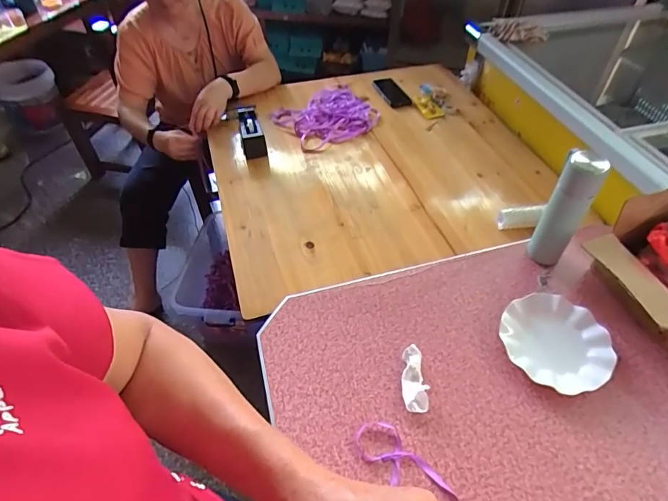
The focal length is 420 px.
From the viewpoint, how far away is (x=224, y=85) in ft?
4.096

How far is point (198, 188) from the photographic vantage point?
1.733 m

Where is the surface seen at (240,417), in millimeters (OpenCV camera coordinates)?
(-72, 130, 335)

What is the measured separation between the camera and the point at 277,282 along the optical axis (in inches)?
35.52

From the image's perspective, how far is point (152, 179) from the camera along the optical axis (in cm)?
146.2

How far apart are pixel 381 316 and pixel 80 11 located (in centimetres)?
229.3

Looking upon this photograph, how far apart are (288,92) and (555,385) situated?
1141mm

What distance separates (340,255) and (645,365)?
58.3cm

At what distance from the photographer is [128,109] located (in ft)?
4.634

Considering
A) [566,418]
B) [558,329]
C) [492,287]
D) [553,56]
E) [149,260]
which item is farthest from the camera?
[149,260]

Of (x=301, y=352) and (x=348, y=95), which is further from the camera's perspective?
(x=348, y=95)

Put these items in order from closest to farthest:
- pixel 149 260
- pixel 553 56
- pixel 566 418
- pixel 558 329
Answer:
pixel 566 418 → pixel 558 329 → pixel 553 56 → pixel 149 260

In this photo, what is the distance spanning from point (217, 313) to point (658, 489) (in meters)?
1.151

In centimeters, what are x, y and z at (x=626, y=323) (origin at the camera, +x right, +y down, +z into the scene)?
(53.1, 13.3, 75.1)

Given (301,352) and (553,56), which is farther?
(553,56)

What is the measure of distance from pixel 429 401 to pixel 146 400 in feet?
1.483

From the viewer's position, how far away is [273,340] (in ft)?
2.480

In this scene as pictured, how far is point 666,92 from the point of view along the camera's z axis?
1.821 m

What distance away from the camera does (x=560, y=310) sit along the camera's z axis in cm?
75.5

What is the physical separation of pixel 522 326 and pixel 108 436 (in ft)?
2.244

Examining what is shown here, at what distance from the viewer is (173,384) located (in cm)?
35.9

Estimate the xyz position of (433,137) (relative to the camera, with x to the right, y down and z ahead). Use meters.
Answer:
(0.275, -0.313, 1.151)

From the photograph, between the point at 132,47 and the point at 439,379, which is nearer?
the point at 439,379
